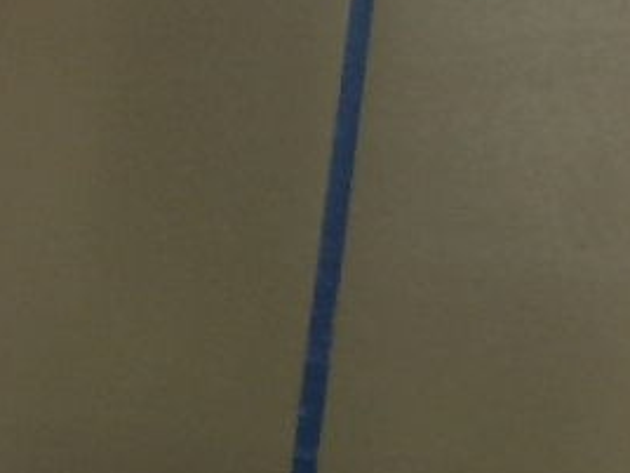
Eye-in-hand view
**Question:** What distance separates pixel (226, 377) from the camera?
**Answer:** 426 mm

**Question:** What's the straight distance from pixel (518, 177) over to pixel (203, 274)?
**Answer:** 133 mm

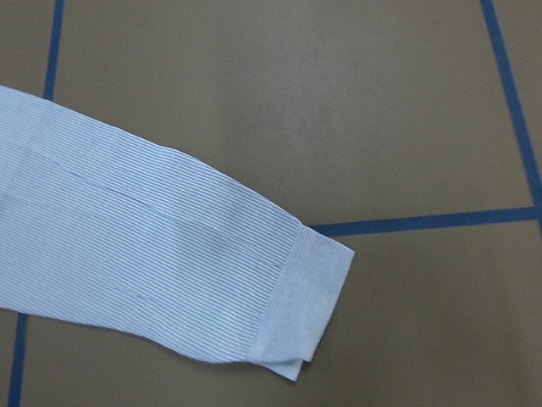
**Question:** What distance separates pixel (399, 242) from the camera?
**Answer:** 291 mm

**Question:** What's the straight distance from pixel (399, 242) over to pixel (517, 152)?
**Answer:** 115 mm

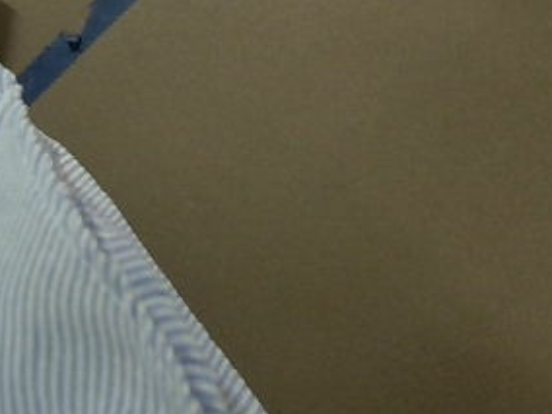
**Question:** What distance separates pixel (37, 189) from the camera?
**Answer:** 208 mm

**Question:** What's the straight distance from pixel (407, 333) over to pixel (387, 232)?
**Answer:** 25 mm

